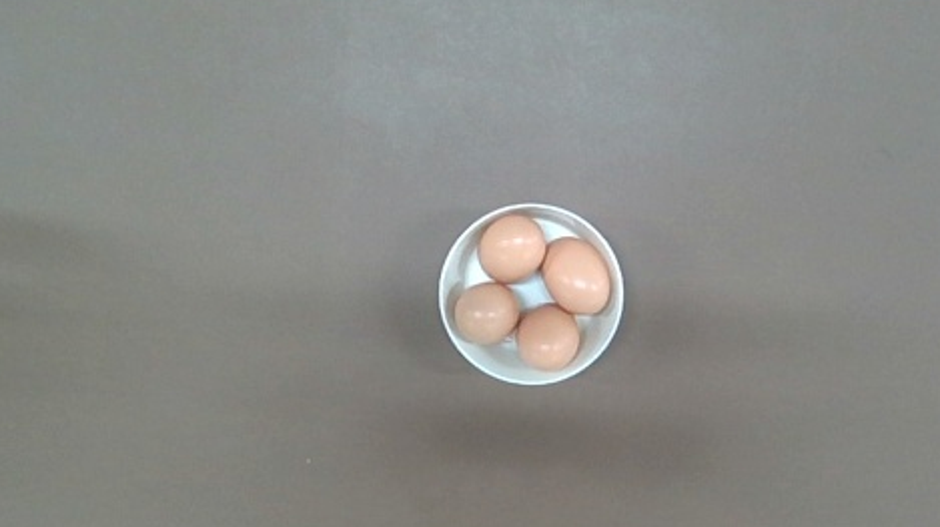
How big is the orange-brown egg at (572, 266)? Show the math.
Real span ≈ 5.1 cm
Edge pixels: (564, 240), (589, 314)
Span in pixels = √((589 - 564)² + (314 - 240)²) = 78 px
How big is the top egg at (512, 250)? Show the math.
Real span ≈ 4.2 cm
Edge pixels: (512, 215), (512, 281)
Span in pixels = 281 - 215 = 66 px
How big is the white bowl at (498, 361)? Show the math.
Real span ≈ 12.0 cm
Edge pixels: (439, 294), (622, 294)
Span in pixels = 622 - 439 = 183 px
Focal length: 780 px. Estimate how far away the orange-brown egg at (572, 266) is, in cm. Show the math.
Depth = focal length × real span / span in pixels = 780 × 5.1 / 78 = 51.0 cm
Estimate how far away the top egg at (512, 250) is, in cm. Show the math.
Depth = focal length × real span / span in pixels = 780 × 4.2 / 66 = 49.6 cm
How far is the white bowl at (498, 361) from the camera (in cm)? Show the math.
Depth = focal length × real span / span in pixels = 780 × 12.0 / 183 = 51.1 cm
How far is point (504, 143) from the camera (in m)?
0.530
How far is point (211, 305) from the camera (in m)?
0.560
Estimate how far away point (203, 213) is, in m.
0.546
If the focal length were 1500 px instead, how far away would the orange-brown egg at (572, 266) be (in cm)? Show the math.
Depth = focal length × real span / span in pixels = 1500 × 5.1 / 78 = 98.1 cm
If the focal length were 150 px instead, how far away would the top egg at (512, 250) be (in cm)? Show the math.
Depth = focal length × real span / span in pixels = 150 × 4.2 / 66 = 9.5 cm
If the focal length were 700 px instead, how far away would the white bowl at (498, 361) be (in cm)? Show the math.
Depth = focal length × real span / span in pixels = 700 × 12.0 / 183 = 45.9 cm
